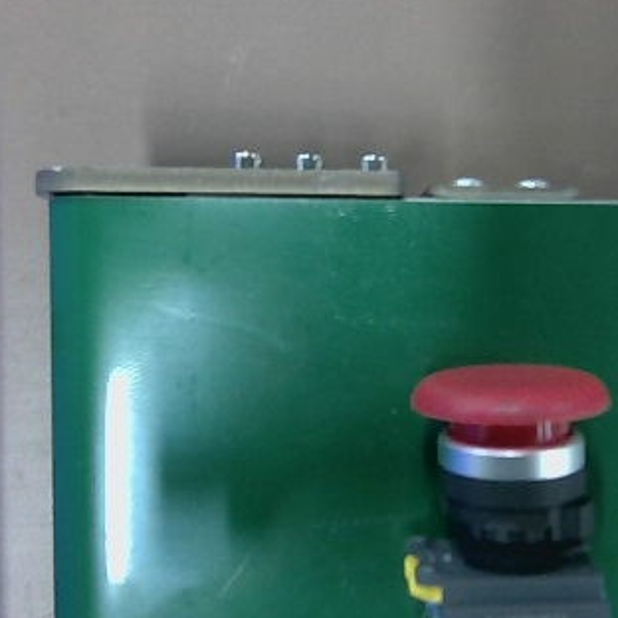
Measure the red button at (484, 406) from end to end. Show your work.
Actual size ~ 4.3 cm
Endpoints: (412, 406), (609, 406)
Size in pixels = 609 - 412 = 197 px
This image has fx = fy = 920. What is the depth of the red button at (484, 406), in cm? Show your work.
Depth = focal length * actual size / size in pixels = 920 * 4.3 / 197 = 20.1 cm
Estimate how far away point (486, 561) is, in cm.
19.6
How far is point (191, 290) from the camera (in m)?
0.20
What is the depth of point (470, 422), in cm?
19.7
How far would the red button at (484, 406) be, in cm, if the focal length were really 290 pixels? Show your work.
Depth = focal length * actual size / size in pixels = 290 * 4.3 / 197 = 6.3 cm
